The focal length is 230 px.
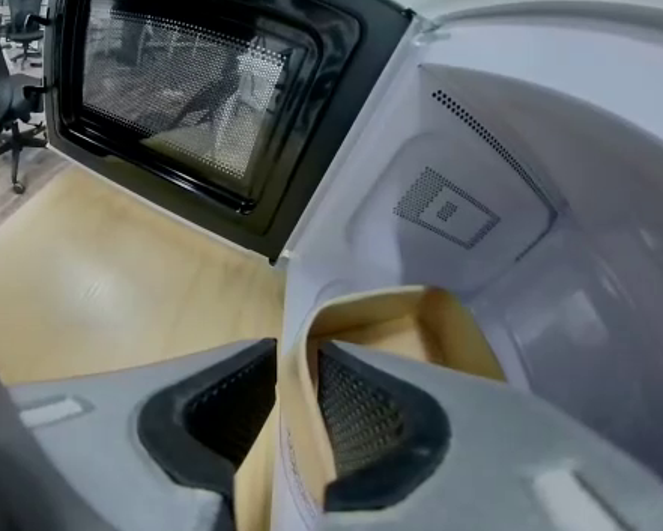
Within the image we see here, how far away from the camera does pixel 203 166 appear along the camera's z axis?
0.638 ft

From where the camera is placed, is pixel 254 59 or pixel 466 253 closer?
pixel 254 59

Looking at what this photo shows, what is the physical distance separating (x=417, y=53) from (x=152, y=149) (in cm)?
26.4

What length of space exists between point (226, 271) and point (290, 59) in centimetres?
21.8

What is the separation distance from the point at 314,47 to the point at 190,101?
0.123 meters

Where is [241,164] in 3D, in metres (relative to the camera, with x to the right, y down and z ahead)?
(-0.086, -0.096, 0.192)

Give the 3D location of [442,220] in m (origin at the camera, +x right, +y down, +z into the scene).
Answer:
(0.140, -0.053, 0.271)

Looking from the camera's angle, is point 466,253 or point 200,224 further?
point 466,253

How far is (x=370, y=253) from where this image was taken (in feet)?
0.896

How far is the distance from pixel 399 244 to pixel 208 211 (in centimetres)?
22.8

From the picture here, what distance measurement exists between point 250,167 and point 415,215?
19.3cm

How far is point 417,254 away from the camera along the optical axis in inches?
11.72

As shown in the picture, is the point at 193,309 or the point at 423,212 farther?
the point at 423,212

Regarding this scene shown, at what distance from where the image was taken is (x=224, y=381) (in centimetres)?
6.6

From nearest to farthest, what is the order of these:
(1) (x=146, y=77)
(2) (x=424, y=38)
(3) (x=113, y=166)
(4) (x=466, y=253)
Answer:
1. (2) (x=424, y=38)
2. (1) (x=146, y=77)
3. (3) (x=113, y=166)
4. (4) (x=466, y=253)

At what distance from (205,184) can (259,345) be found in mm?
190

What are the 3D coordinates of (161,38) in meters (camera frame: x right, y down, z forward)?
(-0.137, -0.184, 0.099)

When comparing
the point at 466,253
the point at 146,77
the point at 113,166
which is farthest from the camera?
the point at 466,253

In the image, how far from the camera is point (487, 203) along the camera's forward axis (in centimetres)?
24.5

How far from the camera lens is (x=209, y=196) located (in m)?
0.207

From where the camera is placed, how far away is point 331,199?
0.208 m

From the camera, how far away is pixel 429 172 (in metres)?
0.208

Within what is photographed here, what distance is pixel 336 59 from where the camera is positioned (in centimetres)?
12.0
